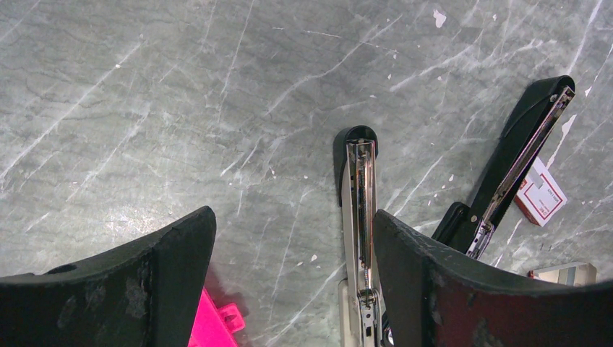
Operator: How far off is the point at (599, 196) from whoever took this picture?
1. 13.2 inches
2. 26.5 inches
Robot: 1.
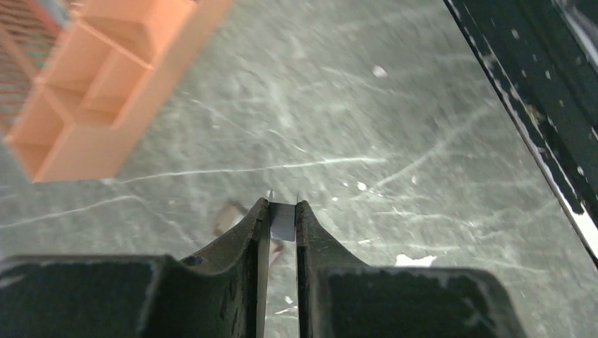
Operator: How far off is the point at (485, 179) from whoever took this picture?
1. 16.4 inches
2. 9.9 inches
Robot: 2.
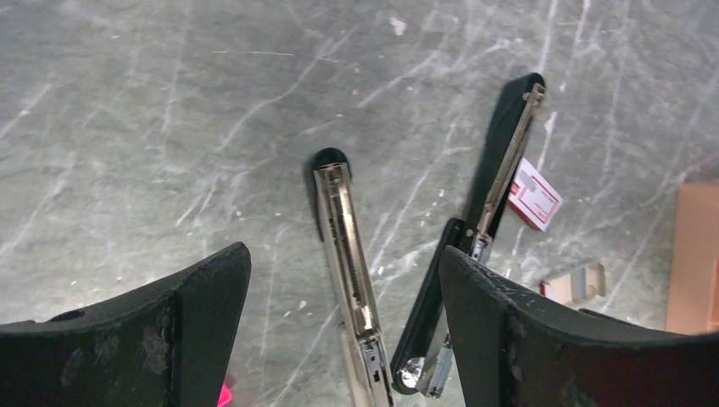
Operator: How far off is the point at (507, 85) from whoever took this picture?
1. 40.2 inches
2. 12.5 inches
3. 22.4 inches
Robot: 2.
